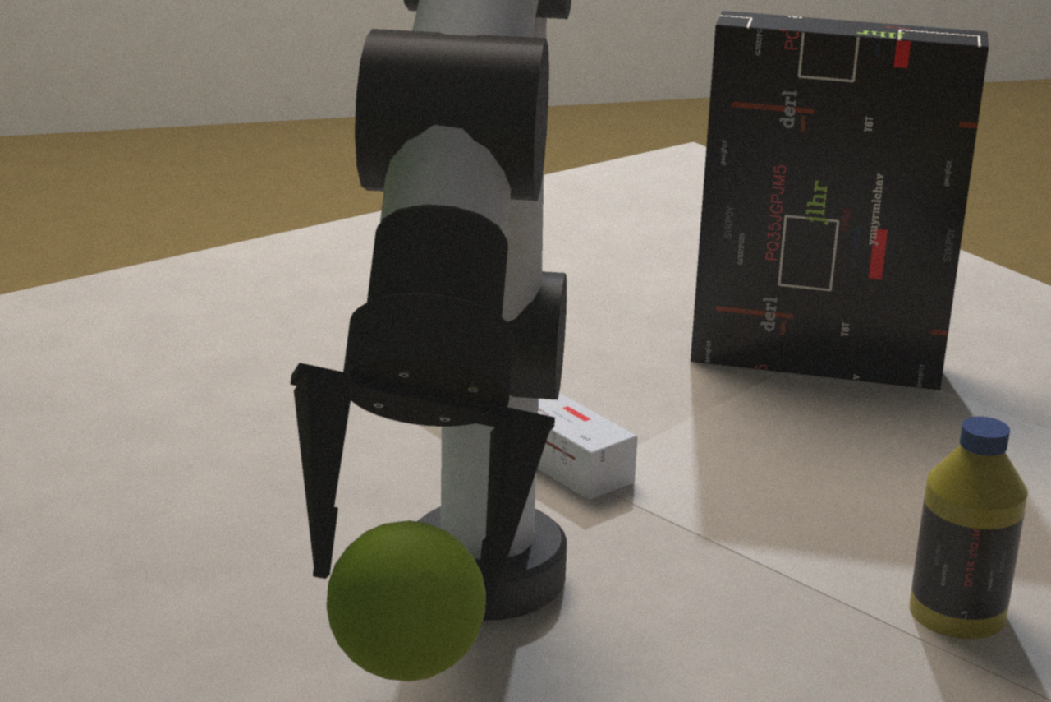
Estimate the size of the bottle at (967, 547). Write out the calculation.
Actual size: about 14.7 cm
Edge pixels: (953, 636), (988, 417)
Size in the image = sqrt((988 - 953)^2 + (636 - 417)^2) = 222 px
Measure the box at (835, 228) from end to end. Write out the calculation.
Actual size: about 30.3 cm
Edge pixels: (823, 377), (853, 20)
Size in the image = sqrt((853 - 823)^2 + (377 - 20)^2) = 358 px
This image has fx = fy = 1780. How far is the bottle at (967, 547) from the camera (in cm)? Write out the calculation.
Distance = focal length * actual size / size in the image = 1780 * 14.7 / 222 = 117.9 cm
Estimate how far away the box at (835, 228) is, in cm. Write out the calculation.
Distance = focal length * actual size / size in the image = 1780 * 30.3 / 358 = 150.7 cm
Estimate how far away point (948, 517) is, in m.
1.139
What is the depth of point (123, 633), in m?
1.146
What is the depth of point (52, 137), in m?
4.267
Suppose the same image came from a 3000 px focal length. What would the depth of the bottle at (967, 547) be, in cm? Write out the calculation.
Distance = focal length * actual size / size in the image = 3000 * 14.7 / 222 = 198.6 cm
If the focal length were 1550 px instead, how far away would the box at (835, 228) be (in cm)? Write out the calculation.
Distance = focal length * actual size / size in the image = 1550 * 30.3 / 358 = 131.2 cm
